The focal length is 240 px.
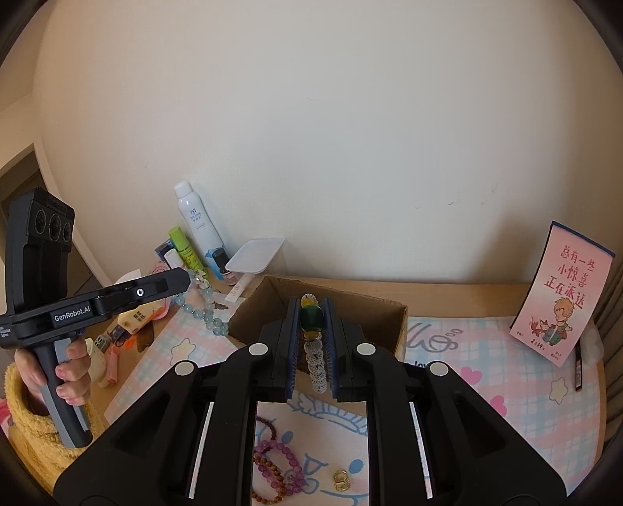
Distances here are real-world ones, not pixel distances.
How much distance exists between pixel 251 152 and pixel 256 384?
1.208 ft

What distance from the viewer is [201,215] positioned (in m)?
0.460

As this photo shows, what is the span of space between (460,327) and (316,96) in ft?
1.216

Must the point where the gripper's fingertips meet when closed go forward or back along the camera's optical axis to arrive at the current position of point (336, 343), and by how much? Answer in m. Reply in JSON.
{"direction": "back", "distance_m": 0.046}

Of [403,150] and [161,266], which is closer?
[403,150]

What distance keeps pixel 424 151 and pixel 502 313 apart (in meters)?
0.261

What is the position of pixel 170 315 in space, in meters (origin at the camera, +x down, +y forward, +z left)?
(0.161, 0.469, 0.321)

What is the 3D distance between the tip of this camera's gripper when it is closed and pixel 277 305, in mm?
197

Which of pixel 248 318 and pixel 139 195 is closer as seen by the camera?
pixel 248 318

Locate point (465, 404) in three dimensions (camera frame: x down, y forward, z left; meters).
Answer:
(0.047, 0.048, -0.046)

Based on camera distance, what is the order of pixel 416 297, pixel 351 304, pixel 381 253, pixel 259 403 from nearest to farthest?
pixel 351 304 < pixel 259 403 < pixel 416 297 < pixel 381 253

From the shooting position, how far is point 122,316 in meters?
0.413

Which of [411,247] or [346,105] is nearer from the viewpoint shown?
[346,105]

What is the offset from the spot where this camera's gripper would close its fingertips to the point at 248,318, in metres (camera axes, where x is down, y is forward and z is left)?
(0.052, 0.147, 0.076)

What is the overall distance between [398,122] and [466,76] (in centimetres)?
11.4

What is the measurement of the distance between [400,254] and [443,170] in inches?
6.13

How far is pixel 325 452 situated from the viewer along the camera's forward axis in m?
0.196

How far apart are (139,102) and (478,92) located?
64.6cm

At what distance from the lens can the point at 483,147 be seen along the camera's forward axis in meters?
0.225

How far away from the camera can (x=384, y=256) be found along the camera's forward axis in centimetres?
38.8

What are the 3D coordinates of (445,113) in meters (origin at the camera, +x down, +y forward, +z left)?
(-0.161, 0.225, -0.165)

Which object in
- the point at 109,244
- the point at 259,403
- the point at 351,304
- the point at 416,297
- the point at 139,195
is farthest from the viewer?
the point at 109,244

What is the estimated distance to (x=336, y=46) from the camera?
0.223 meters

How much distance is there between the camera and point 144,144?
1.452ft

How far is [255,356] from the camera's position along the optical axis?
0.074 meters

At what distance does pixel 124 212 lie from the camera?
692 mm

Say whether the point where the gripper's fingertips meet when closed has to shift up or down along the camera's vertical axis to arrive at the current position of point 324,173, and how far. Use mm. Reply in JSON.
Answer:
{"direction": "up", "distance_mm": 143}
